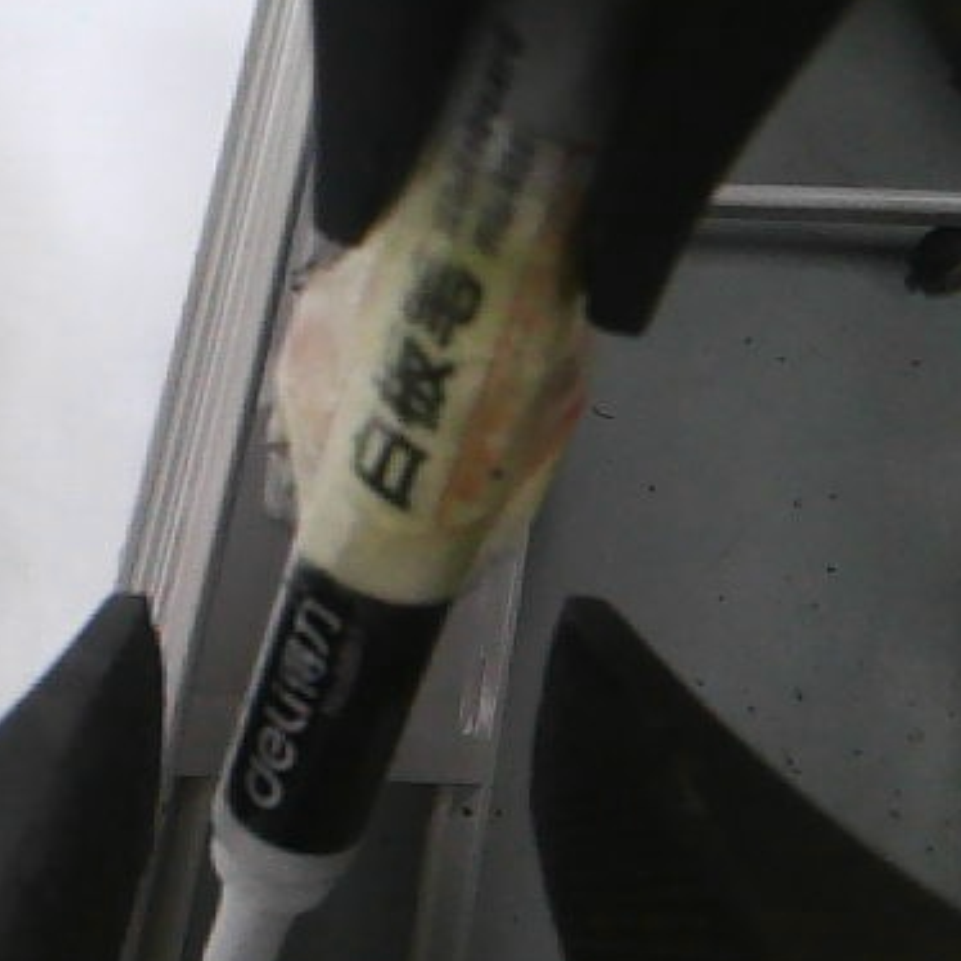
Prompt: Which one, up or down in the camera frame, makes the tool point straight at the marker @ column 432, row 353?
Response: In my own camera frame, to point at the marker @ column 432, row 353 I have to go up.

